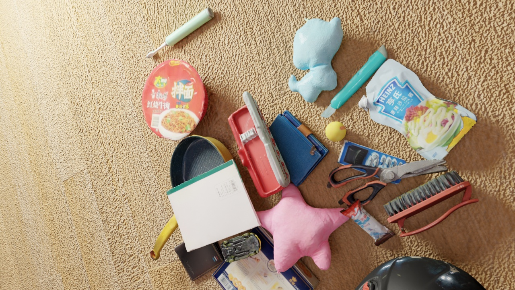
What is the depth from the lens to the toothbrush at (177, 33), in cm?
92.5
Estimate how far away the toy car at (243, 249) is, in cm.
79.0
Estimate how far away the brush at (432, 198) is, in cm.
64.5
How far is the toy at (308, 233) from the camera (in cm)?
75.2
